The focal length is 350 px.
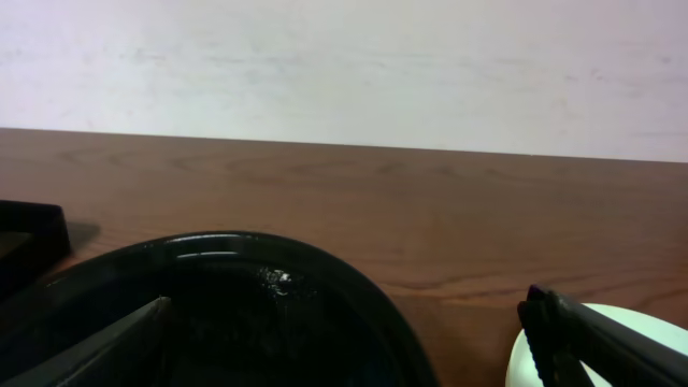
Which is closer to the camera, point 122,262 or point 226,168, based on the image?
point 122,262

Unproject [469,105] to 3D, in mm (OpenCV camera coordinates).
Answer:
(207, -139, 562)

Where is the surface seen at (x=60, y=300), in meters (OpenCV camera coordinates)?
(-0.241, 0.093, 0.297)

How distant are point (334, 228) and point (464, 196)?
19.3 cm

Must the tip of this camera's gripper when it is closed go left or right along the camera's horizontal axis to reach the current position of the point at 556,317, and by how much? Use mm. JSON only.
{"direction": "right", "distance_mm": 51}

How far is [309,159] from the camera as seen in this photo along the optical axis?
22.10 inches

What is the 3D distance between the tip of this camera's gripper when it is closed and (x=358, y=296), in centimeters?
20.6

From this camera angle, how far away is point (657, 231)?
1.358 feet

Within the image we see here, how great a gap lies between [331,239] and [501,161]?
0.345 m

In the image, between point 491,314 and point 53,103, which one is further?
point 53,103

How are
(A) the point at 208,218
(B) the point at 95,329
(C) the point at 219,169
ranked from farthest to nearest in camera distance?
1. (C) the point at 219,169
2. (A) the point at 208,218
3. (B) the point at 95,329

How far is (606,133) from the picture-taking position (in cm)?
56.9

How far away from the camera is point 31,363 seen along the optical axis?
9.94 inches

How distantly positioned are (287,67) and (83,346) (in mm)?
537

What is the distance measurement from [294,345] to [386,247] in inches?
5.97

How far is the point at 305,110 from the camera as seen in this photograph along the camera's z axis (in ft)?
1.919

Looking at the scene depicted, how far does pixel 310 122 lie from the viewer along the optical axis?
0.594 metres

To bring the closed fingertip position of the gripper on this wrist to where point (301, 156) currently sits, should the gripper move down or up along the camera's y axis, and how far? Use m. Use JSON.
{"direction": "up", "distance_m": 0.093}

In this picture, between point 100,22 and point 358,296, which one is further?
point 100,22

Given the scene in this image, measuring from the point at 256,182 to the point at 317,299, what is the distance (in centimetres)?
24.5

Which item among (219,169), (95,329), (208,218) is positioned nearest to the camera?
(95,329)

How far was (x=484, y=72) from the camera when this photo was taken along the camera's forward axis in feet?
1.758

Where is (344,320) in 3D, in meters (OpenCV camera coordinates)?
(0.003, 0.104, 0.281)

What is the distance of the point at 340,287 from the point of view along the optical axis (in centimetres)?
30.3

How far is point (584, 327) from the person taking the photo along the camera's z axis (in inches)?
2.82

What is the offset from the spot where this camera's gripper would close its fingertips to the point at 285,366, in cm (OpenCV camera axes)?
(-4.1, 9.3, 16.0)

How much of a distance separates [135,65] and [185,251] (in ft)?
1.329
